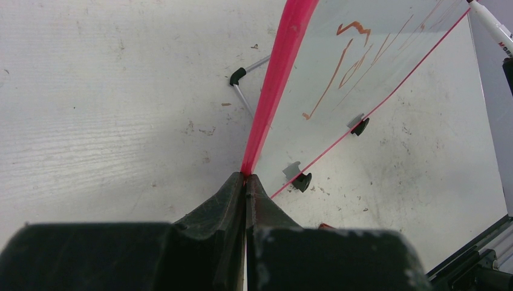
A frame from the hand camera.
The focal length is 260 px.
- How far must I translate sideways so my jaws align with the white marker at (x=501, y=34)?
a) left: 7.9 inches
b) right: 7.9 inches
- b
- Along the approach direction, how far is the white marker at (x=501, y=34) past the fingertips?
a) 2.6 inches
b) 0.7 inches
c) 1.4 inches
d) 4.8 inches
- d
